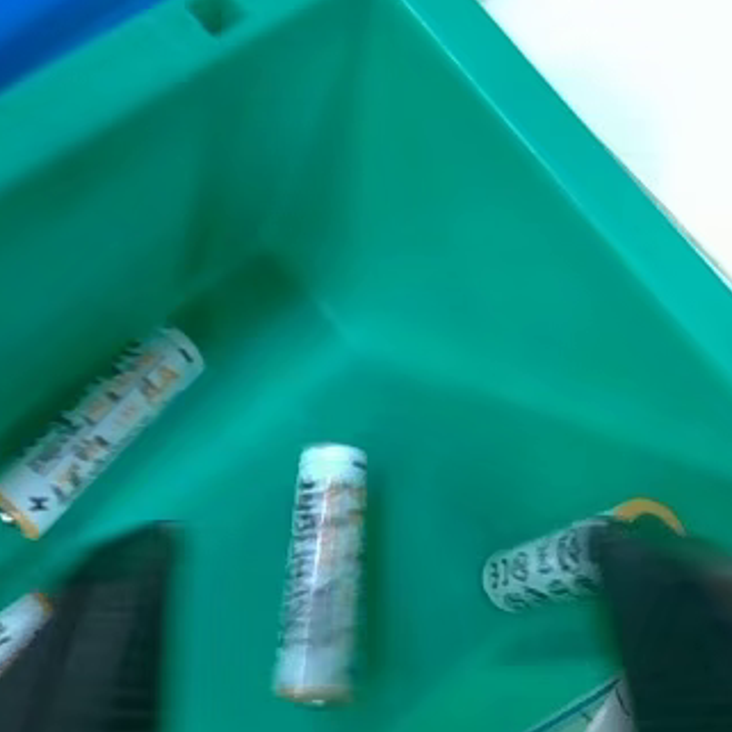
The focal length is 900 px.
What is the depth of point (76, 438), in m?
0.179
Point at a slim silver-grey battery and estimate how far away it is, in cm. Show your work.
Position in the image: (327, 546)
Opposite edges: (311, 704), (334, 445)
Span in the image = sqrt((334 - 311)^2 + (704 - 445)^2) = 260 px
Real span: about 5.2 cm
Depth = focal length * real span / span in the image = 900 * 5.2 / 260 = 18.0 cm
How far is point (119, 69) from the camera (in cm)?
11.3
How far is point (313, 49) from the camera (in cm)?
13.2
